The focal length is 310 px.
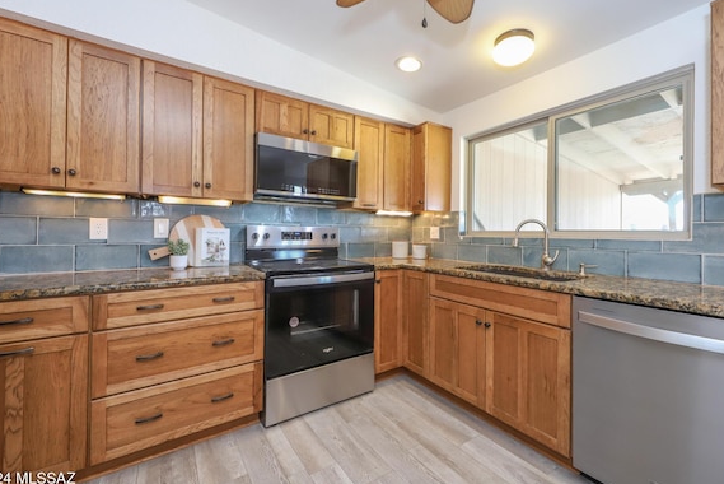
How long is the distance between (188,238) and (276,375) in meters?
1.07

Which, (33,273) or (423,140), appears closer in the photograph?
(33,273)

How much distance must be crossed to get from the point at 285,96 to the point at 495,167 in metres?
1.86

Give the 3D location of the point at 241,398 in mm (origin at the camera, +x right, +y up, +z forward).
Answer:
(-688, -889, 1833)

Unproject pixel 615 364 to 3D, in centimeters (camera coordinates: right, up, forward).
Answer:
(110, -53, 133)

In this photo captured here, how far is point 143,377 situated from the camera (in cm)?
157

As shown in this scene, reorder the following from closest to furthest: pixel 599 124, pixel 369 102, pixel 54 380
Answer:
pixel 54 380
pixel 599 124
pixel 369 102

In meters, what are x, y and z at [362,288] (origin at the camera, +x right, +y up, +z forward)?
(0.01, -0.33, 2.23)

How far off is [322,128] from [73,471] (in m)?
2.34

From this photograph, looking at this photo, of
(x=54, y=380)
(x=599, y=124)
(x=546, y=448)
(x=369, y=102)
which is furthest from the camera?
(x=369, y=102)

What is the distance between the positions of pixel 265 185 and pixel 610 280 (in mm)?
2152

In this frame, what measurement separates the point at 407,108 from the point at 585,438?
8.58 ft

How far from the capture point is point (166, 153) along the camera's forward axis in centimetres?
184

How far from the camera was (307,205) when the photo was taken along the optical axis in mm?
2606

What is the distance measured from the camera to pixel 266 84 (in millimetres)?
2086

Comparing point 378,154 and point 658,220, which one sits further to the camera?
point 378,154

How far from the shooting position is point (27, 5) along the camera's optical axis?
144 centimetres

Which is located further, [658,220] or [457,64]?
[457,64]

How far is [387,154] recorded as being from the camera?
276 cm

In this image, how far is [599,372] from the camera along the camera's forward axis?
4.54 ft

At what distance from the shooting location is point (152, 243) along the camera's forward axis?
2063 mm

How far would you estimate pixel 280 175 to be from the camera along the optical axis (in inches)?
85.0

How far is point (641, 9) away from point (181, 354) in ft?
9.93
